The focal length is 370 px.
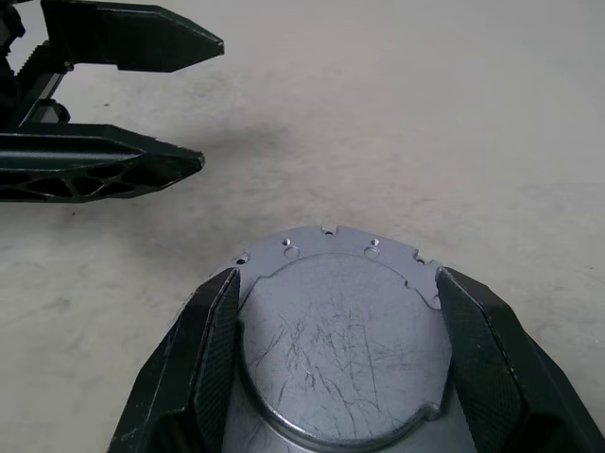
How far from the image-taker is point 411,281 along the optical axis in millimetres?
111

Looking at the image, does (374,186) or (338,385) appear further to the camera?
(374,186)

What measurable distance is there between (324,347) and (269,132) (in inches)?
6.20

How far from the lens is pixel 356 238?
123 millimetres

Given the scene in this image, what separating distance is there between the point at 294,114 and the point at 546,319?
0.17 meters

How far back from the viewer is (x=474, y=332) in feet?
0.26

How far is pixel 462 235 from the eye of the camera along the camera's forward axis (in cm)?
15.6

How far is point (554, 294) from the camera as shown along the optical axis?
0.434ft

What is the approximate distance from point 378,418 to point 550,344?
2.99 inches

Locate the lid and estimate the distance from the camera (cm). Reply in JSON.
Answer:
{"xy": [340, 350], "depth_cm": 9.3}

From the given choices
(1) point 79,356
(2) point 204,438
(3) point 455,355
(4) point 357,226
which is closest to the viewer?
(2) point 204,438

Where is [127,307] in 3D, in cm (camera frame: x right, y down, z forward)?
(-6.5, 3.1, 14.1)

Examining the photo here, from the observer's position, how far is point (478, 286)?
0.09 meters

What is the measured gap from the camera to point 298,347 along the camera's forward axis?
0.308 ft

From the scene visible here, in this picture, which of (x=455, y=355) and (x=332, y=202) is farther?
(x=332, y=202)

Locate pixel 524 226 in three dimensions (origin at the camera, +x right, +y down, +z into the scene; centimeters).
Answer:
(9.6, 0.0, 15.6)

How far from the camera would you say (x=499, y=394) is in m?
0.07
